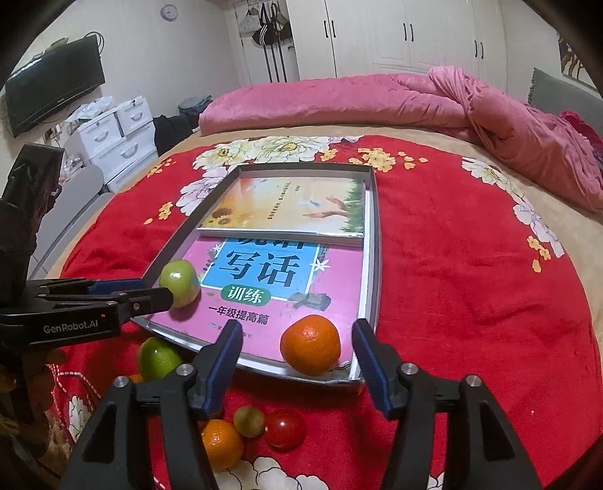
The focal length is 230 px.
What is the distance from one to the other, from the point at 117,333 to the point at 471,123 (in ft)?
2.737

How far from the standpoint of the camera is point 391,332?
16.8cm

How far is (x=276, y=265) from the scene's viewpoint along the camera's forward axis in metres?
0.232

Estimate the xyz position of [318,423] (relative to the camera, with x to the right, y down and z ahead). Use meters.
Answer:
(0.014, 0.110, 0.132)

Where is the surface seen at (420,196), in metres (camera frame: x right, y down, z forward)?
(0.167, -0.093, 0.276)

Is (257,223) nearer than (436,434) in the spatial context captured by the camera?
No

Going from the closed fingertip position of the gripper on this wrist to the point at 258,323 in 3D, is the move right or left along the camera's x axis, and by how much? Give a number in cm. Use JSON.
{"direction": "left", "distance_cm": 3.5}

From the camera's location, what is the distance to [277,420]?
0.409 ft

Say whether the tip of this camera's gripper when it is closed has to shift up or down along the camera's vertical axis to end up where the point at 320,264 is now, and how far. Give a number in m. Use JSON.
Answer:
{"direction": "up", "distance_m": 0.036}

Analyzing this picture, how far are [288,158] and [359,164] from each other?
0.492ft

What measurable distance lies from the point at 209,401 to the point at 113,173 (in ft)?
4.941

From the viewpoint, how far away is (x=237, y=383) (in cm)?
15.8

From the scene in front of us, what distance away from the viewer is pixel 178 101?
164.3 centimetres

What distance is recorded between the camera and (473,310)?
0.546 ft

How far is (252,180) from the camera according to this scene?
354mm

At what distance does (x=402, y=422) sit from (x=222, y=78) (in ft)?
10.788

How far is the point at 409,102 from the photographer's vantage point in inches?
19.35

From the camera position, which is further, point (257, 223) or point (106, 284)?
point (257, 223)

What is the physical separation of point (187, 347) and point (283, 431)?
0.296 feet

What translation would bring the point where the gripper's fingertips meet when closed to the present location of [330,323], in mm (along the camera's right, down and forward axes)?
(19, 3, 17)

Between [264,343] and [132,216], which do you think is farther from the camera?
[132,216]

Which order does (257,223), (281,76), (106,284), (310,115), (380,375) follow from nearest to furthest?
(380,375), (106,284), (257,223), (310,115), (281,76)

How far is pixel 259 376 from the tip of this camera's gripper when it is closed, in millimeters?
66

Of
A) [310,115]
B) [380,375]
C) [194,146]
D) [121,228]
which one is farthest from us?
[194,146]

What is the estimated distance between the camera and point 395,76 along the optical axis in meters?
0.785

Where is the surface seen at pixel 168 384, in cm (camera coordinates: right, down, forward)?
(-4.5, 4.2, 6.3)

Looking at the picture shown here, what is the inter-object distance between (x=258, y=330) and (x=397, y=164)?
1.090 feet
